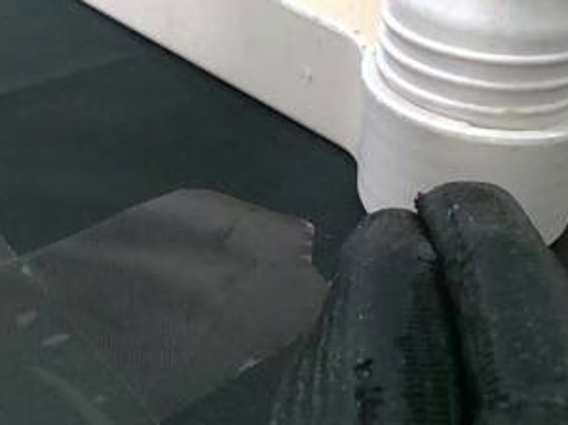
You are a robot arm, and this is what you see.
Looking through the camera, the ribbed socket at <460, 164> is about 0.138 m away.
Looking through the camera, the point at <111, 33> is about 0.239 m away.
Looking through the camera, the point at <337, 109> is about 0.182 m away.
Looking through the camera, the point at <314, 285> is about 0.153 m away.
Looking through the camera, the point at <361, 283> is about 0.074 m away.
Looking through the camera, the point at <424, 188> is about 0.145 m away.
